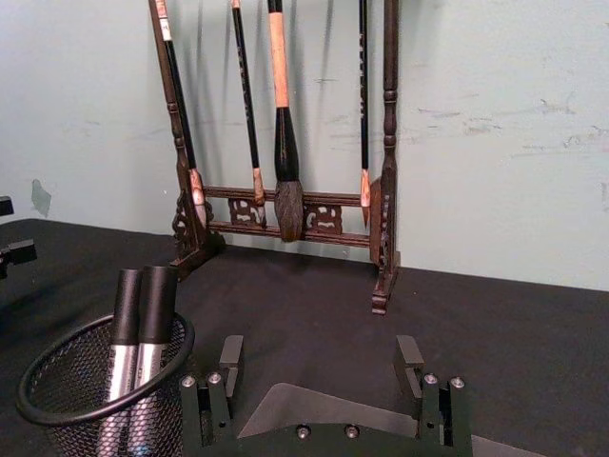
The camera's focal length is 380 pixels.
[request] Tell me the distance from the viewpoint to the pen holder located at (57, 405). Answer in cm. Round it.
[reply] approximately 21 centimetres
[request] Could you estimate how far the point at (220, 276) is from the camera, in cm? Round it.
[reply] approximately 47 centimetres
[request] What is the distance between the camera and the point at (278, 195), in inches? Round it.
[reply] approximately 15 inches
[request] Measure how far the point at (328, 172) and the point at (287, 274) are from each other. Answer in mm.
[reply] approximately 132 millimetres
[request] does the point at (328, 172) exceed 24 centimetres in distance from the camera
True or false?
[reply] true
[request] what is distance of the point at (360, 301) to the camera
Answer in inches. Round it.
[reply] approximately 15 inches
